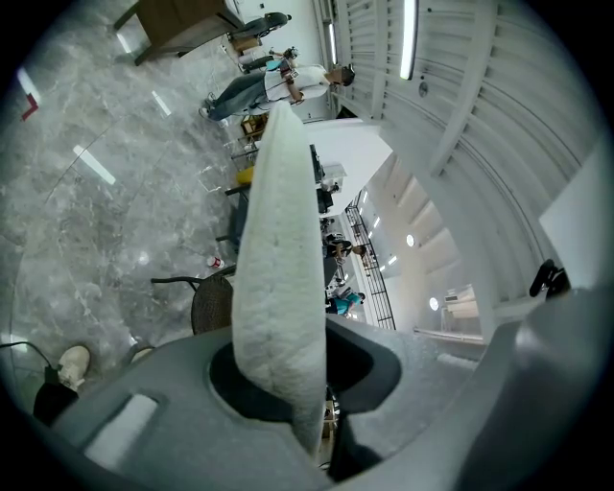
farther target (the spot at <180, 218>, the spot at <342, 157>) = the spot at <342, 157>
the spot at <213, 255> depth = 1.22 m
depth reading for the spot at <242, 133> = 2.34 m
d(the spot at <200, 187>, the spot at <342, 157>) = 3.62 m
